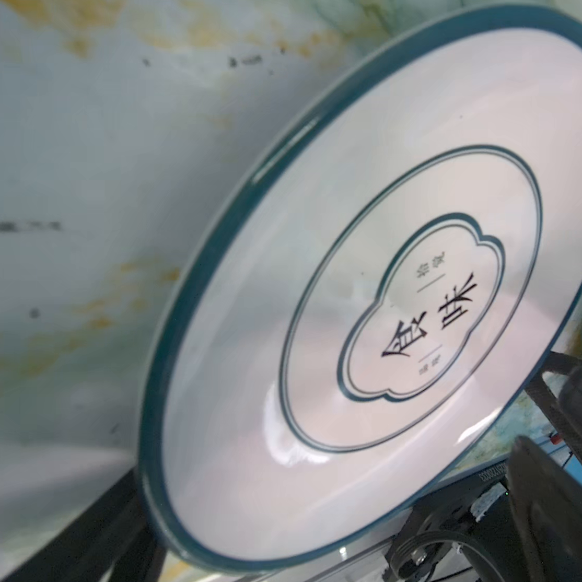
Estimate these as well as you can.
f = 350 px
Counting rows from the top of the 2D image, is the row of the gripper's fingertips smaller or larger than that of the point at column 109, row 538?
smaller
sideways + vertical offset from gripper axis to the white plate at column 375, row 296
right by 0.5 inches, then up by 1.1 inches
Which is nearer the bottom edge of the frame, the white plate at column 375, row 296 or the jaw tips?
the jaw tips
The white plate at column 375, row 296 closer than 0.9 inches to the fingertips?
no
